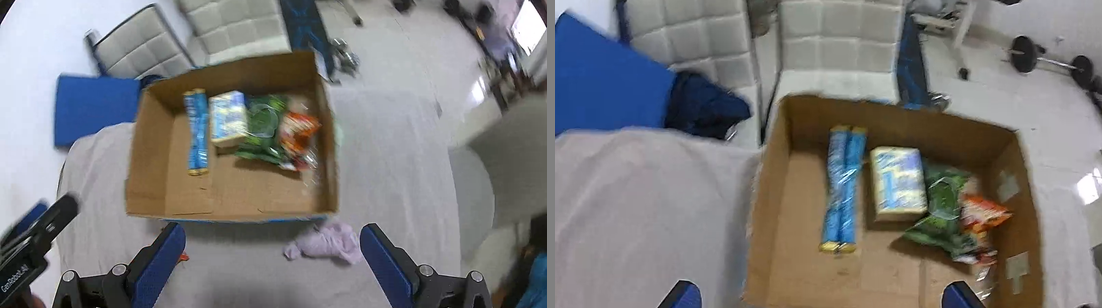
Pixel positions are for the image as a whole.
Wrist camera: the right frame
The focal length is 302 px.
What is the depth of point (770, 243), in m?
0.374
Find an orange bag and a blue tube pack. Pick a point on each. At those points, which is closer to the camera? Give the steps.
Orange bag: pixel (982, 218), depth ≈ 35.5 cm
Blue tube pack: pixel (848, 191), depth ≈ 40.4 cm
Depths: 35.5 < 40.4
Answer: orange bag
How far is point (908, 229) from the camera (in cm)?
37.5
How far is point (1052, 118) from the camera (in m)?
1.548
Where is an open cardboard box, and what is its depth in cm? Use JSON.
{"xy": [769, 225], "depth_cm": 36.2}
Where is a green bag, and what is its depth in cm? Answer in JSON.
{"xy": [941, 216], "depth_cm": 36.5}
